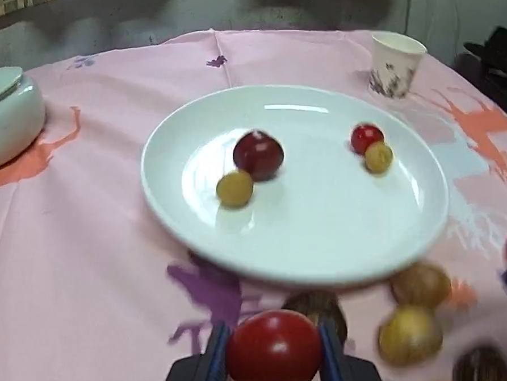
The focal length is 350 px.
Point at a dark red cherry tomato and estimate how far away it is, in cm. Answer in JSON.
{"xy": [273, 356], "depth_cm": 9.9}
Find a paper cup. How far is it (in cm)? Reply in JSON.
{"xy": [396, 53], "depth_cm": 35.8}
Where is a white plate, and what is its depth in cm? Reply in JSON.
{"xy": [327, 222], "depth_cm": 26.6}
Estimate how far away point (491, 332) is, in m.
0.21
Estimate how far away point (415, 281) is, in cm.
20.9
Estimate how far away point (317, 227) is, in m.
0.26
